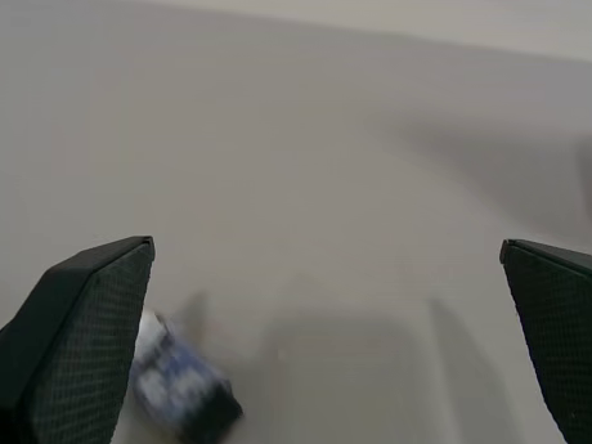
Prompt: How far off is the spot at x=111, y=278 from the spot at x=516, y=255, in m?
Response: 0.072 meters

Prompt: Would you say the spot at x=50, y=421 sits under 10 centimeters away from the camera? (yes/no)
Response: Yes

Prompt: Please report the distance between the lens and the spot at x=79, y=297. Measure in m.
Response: Estimated at 0.070 meters.

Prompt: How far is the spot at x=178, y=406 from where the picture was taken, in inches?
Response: Depth: 4.3 inches.

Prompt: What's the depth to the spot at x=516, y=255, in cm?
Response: Close to 9.5 centimeters.

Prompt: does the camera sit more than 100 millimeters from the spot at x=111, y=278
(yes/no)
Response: No

